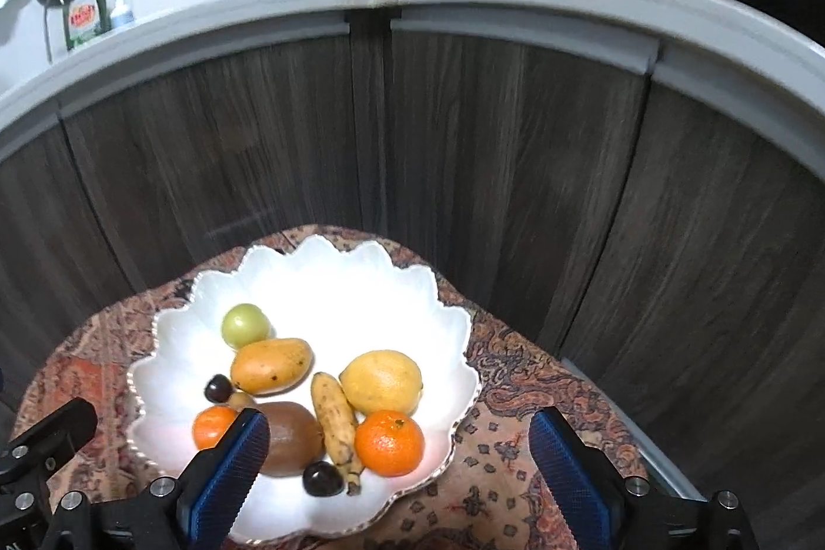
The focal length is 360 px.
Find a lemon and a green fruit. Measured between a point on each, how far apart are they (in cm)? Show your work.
Lemon: pixel (378, 381), depth ≈ 25.5 cm
Green fruit: pixel (244, 325), depth ≈ 30.7 cm
Difference in the image plane ≈ 13.0 cm
Depth difference = 30.7 − 25.5 = 5.2 cm
Distance = √(difference in the image plane² + depth difference²) = √(13.0² + 5.2²) = 14.0 cm
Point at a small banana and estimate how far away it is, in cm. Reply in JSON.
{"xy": [333, 410], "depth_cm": 25.8}
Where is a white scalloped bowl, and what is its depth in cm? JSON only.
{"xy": [352, 304], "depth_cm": 34.8}
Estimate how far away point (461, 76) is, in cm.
32.8
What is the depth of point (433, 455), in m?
0.22
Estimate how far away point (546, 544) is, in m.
0.21
